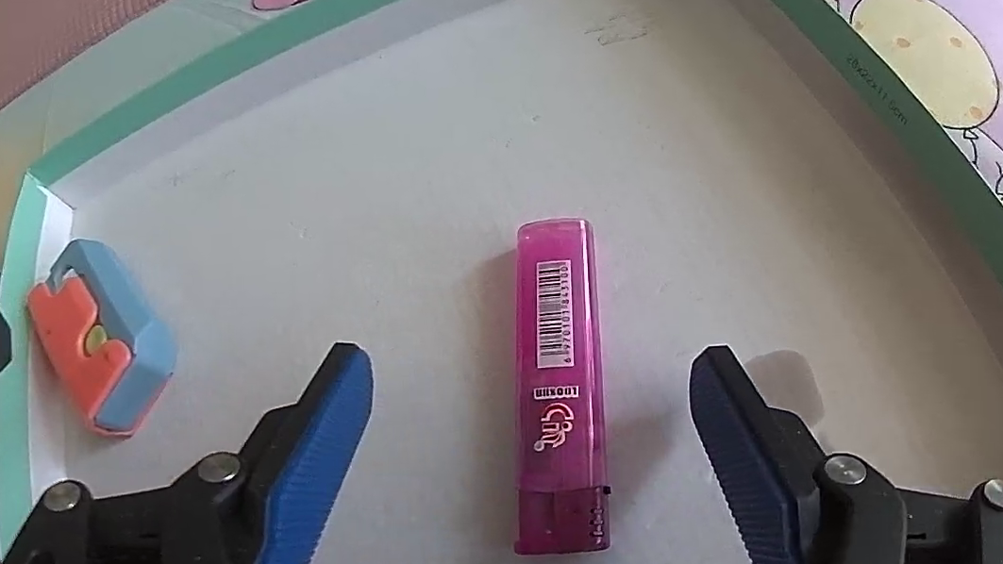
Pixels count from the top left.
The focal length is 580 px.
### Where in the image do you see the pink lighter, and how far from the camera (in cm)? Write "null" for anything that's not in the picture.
(556,389), 12.3 centimetres

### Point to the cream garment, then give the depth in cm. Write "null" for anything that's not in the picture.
null

